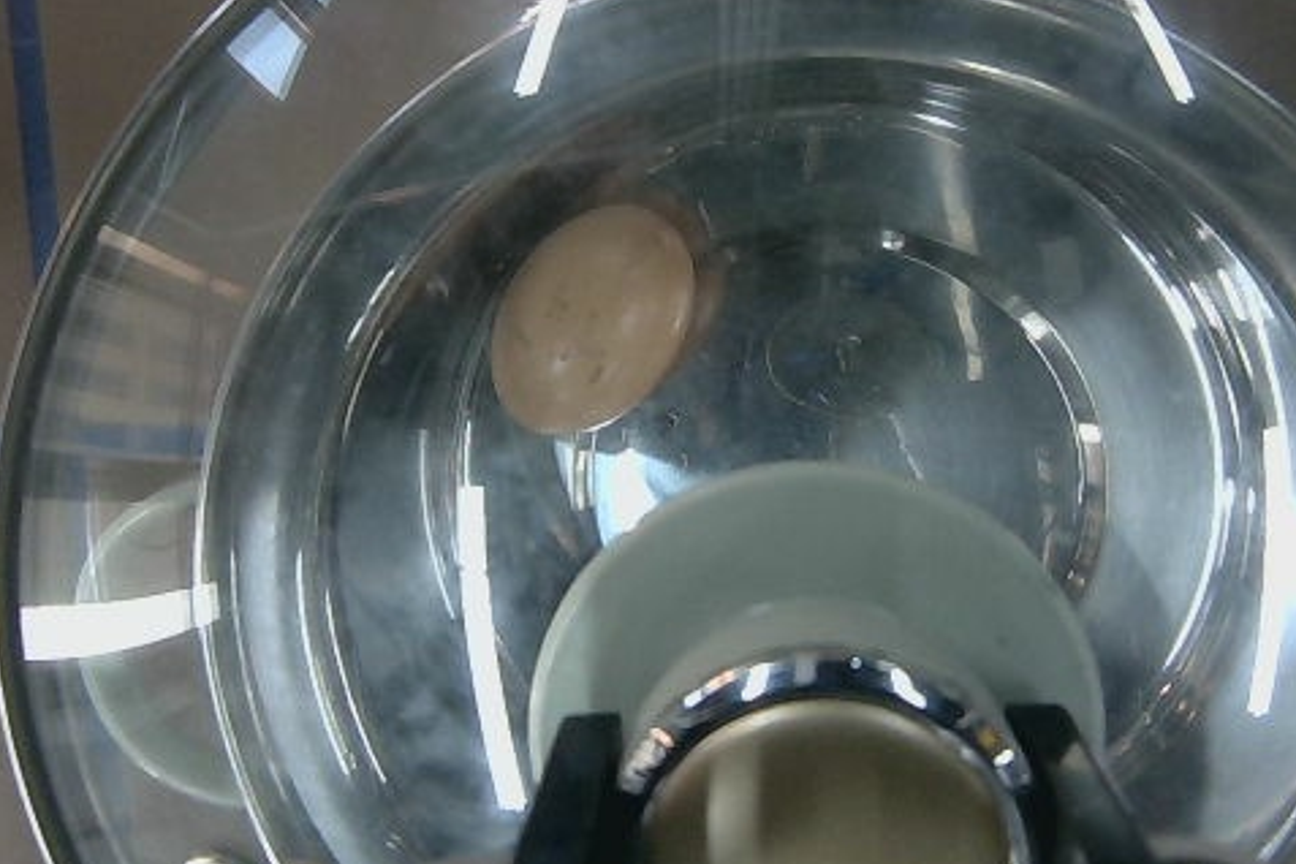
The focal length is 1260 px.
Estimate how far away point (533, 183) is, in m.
0.246
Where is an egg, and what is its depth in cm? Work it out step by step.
Location: (590, 324)
Endpoints: (516, 420), (669, 223)
Span in pixels = √((669 − 516)² + (420 − 223)²) = 249 px
Physical span ≈ 5.5 cm
Depth = focal length × physical span ÷ span in pixels = 1260 × 5.5 ÷ 249 = 27.8 cm
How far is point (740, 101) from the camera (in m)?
0.246
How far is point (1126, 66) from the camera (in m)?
0.218
